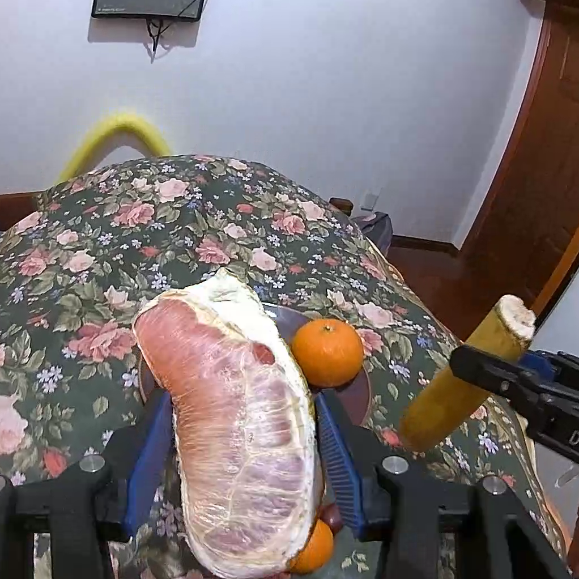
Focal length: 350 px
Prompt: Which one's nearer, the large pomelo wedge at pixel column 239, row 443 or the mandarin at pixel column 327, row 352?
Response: The large pomelo wedge is the nearer one.

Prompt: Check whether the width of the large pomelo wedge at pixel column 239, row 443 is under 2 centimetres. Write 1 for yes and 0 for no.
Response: 0

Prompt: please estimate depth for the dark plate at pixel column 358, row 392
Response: Roughly 281 millimetres from the viewpoint.

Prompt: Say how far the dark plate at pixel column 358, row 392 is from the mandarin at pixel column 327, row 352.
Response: approx 47 millimetres

